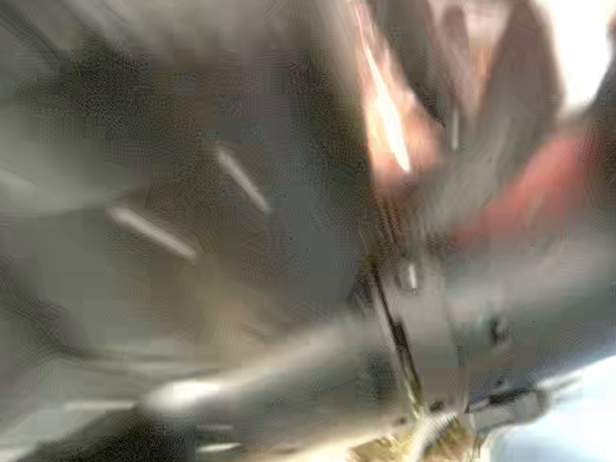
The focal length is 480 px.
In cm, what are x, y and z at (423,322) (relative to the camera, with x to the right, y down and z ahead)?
(2.3, 1.7, 9.3)

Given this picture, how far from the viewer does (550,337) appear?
93 mm

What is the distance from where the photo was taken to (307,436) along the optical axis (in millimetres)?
100

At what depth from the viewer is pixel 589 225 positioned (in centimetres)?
9.1

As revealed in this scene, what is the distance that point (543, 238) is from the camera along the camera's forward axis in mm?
92

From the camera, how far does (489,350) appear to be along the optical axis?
0.094 metres

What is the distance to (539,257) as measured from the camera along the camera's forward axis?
92mm

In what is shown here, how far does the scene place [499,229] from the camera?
0.308ft

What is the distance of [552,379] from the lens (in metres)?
0.100

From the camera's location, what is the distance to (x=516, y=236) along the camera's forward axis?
0.305 ft

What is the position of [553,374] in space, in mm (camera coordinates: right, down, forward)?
(53, 29, 99)

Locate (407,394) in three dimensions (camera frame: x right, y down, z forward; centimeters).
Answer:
(2.1, 3.2, 9.7)
